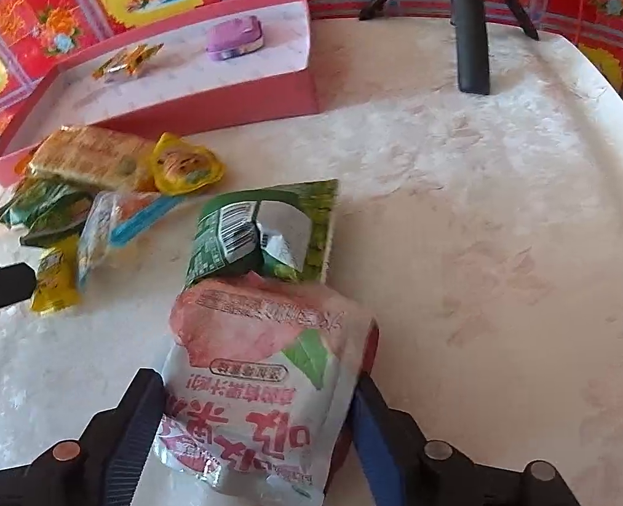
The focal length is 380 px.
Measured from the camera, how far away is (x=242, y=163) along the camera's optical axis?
204 millimetres

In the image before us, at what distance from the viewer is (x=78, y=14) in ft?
0.93

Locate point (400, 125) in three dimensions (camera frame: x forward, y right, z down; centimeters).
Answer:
(20.5, 5.2, -7.3)

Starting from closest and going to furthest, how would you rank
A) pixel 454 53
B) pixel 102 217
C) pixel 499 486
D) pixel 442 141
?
1. pixel 499 486
2. pixel 102 217
3. pixel 442 141
4. pixel 454 53

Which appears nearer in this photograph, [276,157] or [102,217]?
[102,217]

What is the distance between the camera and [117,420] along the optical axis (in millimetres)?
78

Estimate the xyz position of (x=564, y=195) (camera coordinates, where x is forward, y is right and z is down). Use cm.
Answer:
(16.4, 13.3, -3.2)

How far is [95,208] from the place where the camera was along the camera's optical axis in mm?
157

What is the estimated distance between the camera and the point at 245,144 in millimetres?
213

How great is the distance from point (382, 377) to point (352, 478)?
0.04 metres

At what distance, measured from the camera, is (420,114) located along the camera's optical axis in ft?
0.69

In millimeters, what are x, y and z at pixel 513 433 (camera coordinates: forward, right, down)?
(113, 77, 64)

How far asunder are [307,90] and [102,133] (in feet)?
0.41

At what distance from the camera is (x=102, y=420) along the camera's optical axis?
0.253ft

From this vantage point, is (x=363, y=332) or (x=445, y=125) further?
(x=445, y=125)

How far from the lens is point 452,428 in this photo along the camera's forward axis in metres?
0.12

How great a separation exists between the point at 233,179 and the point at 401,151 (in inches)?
3.61

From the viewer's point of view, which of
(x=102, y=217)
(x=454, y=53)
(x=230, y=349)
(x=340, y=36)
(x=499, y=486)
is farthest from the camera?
(x=340, y=36)

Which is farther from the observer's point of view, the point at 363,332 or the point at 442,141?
the point at 442,141

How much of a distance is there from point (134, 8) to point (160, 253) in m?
0.29

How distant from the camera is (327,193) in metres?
0.15

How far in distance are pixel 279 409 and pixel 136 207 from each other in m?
0.11
